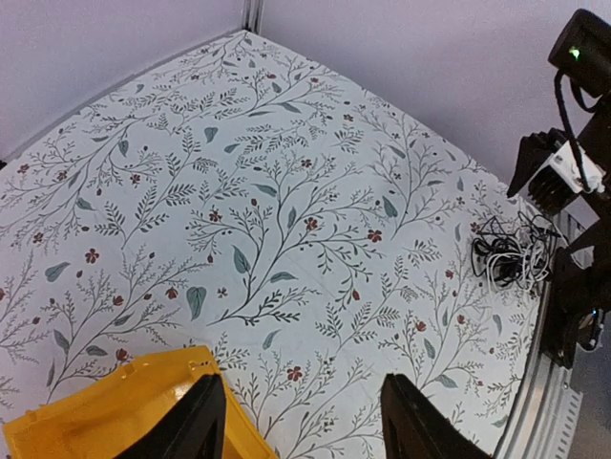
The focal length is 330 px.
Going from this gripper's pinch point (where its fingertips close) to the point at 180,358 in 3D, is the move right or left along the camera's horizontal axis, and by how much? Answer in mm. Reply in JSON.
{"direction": "left", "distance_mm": 91}

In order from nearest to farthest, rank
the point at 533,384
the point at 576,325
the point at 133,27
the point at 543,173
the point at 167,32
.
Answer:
the point at 543,173, the point at 533,384, the point at 576,325, the point at 133,27, the point at 167,32

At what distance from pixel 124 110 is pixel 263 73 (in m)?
0.235

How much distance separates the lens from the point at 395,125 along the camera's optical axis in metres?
0.494

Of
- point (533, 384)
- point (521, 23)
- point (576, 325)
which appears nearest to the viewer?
point (533, 384)

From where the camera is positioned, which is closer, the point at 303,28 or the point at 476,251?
the point at 476,251

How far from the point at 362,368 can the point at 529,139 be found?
0.289 metres

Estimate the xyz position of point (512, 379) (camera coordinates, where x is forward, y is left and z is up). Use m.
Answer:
(0.300, -0.247, -0.182)

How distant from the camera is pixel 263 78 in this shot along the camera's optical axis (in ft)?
1.634

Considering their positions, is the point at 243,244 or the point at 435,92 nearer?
the point at 243,244

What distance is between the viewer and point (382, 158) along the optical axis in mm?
445

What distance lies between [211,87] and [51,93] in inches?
10.11

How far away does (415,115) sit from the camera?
57.1cm

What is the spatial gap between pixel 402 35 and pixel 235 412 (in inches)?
23.04

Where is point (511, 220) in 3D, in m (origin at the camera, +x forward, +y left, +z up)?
(0.436, -0.325, 0.007)

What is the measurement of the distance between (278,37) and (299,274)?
1.811 feet

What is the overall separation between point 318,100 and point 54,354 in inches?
19.10

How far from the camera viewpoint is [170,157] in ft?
1.238

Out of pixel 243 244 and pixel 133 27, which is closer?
pixel 243 244

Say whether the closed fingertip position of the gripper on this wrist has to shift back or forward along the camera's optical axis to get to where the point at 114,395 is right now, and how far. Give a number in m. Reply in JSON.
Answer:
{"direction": "forward", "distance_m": 0.094}

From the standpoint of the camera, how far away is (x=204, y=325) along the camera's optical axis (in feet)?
0.925

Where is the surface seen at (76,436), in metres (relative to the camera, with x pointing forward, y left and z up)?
(0.196, 0.198, -0.185)

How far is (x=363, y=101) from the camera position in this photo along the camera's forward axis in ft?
1.683

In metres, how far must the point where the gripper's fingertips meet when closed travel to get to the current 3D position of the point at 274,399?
0.195

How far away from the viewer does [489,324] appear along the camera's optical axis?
335 millimetres

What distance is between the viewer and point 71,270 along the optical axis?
0.912 feet

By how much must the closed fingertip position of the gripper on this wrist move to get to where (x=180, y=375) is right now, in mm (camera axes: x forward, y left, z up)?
(141, 100, -71)
